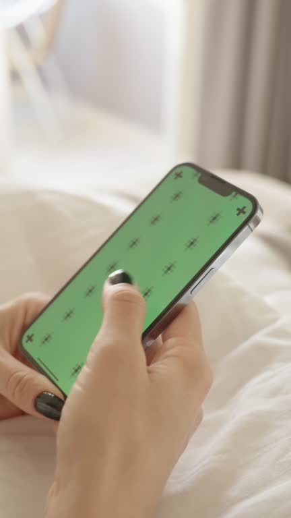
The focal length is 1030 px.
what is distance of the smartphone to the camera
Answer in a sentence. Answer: By my estimate, the smartphone is 19.4 in from the camera.
